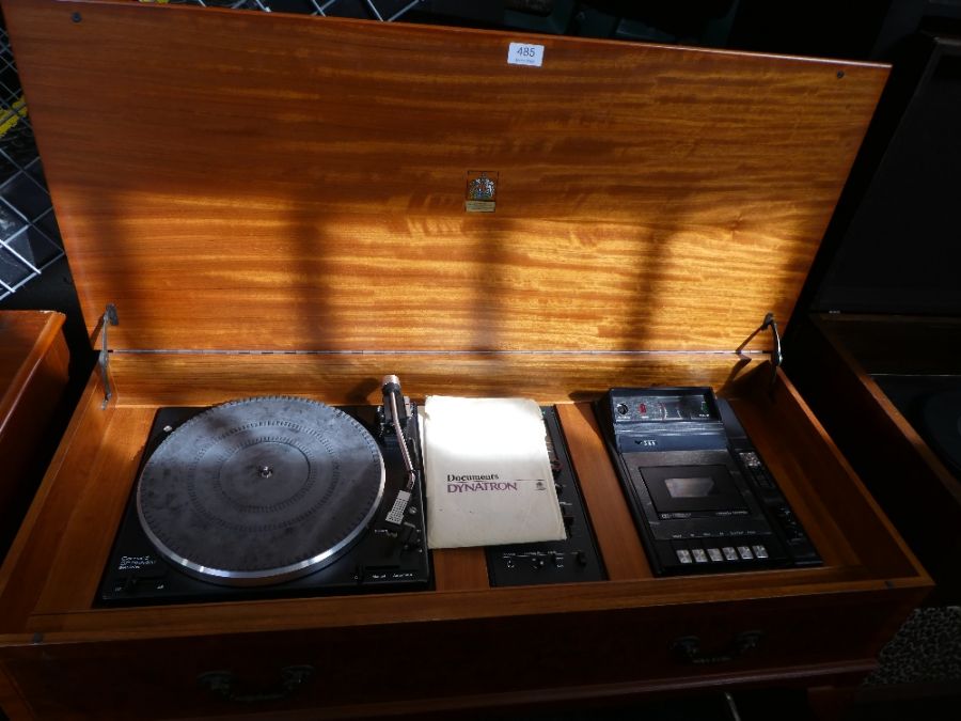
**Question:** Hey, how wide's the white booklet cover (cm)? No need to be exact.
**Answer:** ~15 centimetres.

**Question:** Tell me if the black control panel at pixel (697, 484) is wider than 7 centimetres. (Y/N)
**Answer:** Y.

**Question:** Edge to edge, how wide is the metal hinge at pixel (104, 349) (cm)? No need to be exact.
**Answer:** ~2 centimetres.

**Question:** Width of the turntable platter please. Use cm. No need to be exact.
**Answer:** ~27 centimetres.

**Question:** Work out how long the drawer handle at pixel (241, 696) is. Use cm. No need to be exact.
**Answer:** ~12 centimetres.

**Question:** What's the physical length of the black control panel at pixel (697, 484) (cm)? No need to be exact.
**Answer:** ~28 centimetres.

